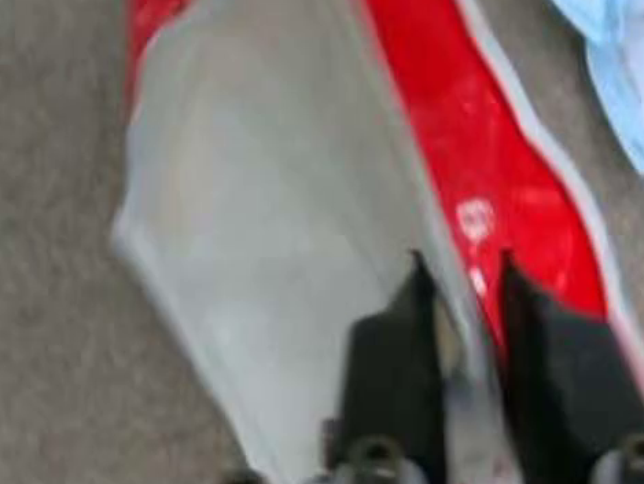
the point at (0, 59) depth from viewpoint: 0.158 m
spatial distance the point at (482, 360) to the point at (92, 325): 0.081 m
which nearer the point at (35, 255) or the point at (570, 382): the point at (570, 382)
dist the point at (570, 382) to the point at (490, 355): 0.027 m
camera distance the point at (490, 355) minus the point at (400, 377): 0.021 m
